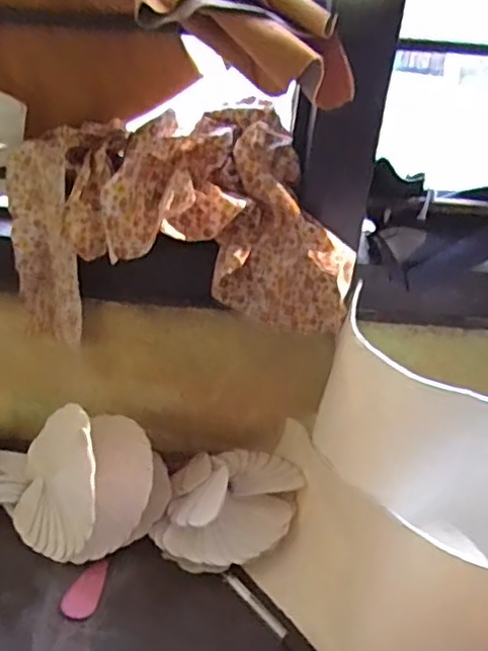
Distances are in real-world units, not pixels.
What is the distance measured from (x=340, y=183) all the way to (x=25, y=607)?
1.520 ft

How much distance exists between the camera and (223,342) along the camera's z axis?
0.656 meters

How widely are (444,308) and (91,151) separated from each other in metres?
0.386

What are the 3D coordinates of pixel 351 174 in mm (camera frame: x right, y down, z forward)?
(94, -133, 575)

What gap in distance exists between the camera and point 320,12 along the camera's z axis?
506 mm

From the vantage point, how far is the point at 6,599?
55.4 cm

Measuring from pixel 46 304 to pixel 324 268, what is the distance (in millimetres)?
276

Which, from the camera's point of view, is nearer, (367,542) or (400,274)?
(367,542)

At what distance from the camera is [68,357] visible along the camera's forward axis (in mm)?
662

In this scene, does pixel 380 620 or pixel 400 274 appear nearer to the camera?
pixel 380 620

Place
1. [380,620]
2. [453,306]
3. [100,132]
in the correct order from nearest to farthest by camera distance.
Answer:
[380,620] < [100,132] < [453,306]

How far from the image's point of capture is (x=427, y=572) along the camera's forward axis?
1.557 ft

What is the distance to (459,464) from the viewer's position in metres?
0.538

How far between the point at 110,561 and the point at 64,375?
0.201 m

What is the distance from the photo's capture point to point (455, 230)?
0.623 metres

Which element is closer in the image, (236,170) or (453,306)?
(236,170)

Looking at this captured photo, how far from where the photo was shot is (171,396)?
0.692 m

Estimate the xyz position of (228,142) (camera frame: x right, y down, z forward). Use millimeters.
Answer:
(-14, -162, 571)

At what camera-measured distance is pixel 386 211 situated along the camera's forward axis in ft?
2.022

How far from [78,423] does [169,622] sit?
0.189 m

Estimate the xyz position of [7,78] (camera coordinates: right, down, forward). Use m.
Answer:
(-0.216, -0.225, 0.576)

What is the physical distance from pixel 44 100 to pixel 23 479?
0.365 metres

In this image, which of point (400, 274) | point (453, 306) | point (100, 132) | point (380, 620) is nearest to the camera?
point (380, 620)
